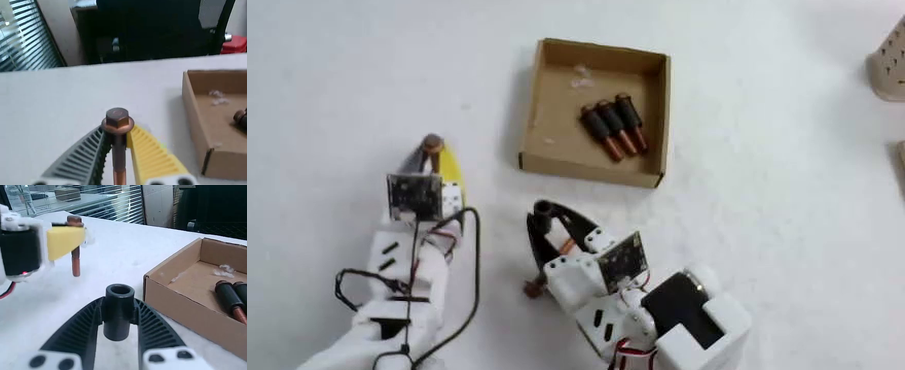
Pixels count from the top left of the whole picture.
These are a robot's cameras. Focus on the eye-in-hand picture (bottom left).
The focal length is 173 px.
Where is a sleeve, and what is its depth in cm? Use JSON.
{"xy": [117, 321], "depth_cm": 12.3}
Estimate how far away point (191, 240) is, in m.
0.385
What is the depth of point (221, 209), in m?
0.645
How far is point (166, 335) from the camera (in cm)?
9.1
